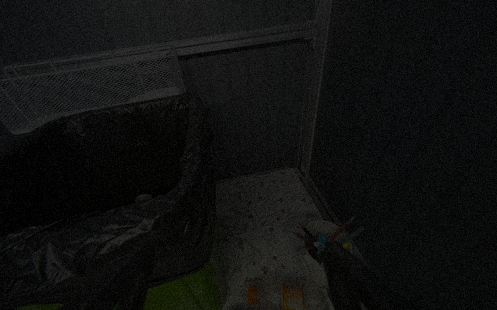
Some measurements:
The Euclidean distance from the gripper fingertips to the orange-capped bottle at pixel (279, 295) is thirty-five centimetres.
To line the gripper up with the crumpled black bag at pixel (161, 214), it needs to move six centimetres to the left.
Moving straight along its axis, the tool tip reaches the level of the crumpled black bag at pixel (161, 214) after four centimetres.
